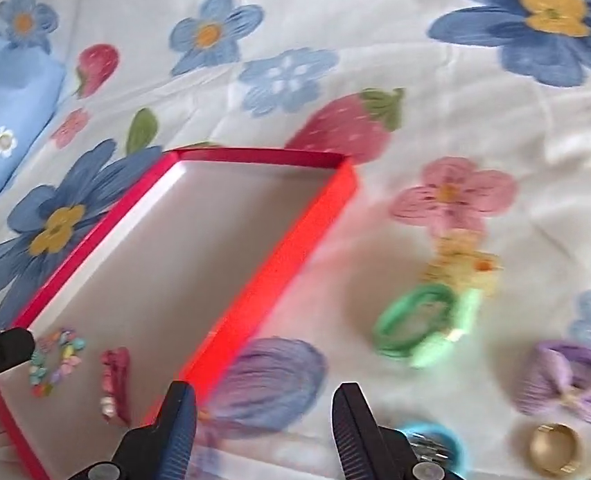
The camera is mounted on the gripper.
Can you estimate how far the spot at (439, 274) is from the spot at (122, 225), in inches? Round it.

12in

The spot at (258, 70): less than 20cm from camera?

No

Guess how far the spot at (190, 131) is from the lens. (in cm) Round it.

46cm

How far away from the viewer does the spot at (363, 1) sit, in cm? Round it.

45cm

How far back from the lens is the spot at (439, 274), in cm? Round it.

20cm

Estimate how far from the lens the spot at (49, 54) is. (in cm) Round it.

64cm

